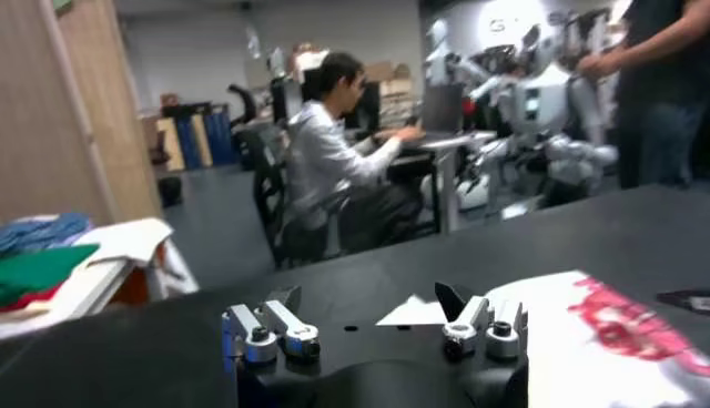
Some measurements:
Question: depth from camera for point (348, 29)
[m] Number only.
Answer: 6.03

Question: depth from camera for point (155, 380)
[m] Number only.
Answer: 0.49

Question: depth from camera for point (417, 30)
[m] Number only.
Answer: 6.11

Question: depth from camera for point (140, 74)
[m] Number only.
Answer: 5.75

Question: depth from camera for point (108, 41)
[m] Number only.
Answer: 2.10

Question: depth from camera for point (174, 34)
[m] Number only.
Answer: 5.74

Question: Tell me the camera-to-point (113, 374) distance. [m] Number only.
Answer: 0.51

